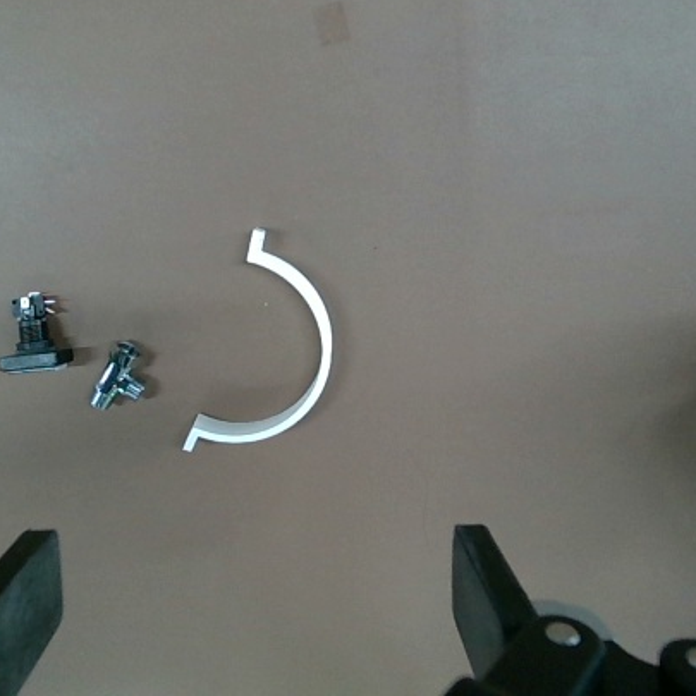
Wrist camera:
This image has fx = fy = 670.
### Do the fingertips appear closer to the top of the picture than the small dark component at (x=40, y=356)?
no

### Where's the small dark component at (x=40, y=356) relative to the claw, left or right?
left

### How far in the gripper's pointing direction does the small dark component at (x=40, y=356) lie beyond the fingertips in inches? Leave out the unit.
14.8

